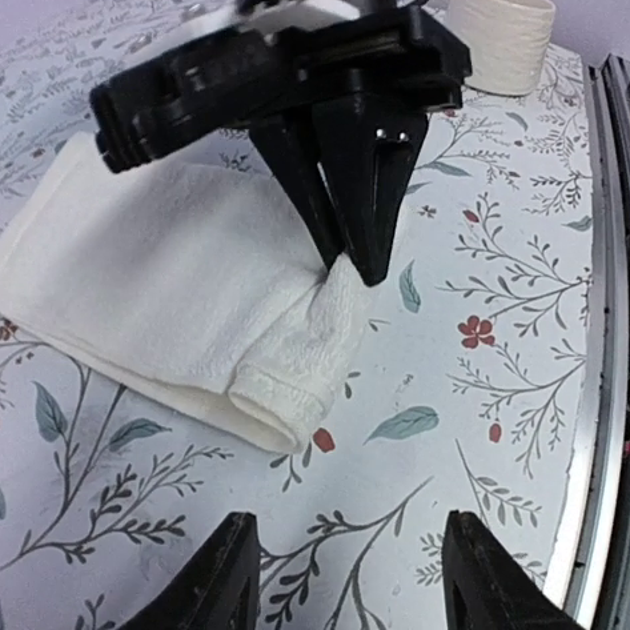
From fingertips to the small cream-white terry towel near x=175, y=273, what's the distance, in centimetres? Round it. Approx. 15 centimetres
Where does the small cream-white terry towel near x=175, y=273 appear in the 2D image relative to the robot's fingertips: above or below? Above
